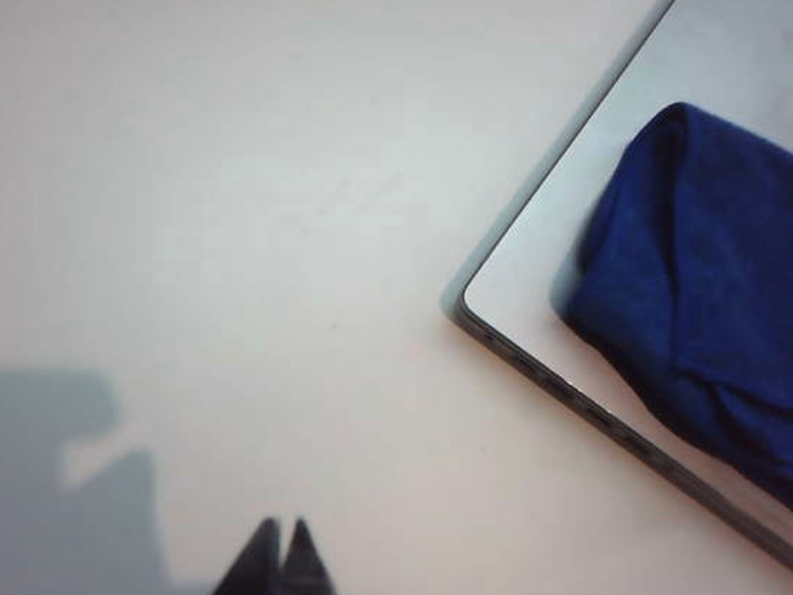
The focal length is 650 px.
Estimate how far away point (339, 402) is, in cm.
29.9
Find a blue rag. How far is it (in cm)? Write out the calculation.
Position in the image: (683, 298)
Edges: (679, 103), (679, 435)
Size in pixels = 435 - 103 = 332 px
True size ~ 15.3 cm
Distance = focal length * true size / size in pixels = 650 * 15.3 / 332 = 30.0 cm
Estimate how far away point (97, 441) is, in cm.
28.4
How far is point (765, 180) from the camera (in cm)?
31.1
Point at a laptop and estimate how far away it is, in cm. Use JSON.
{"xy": [717, 53], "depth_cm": 35.4}
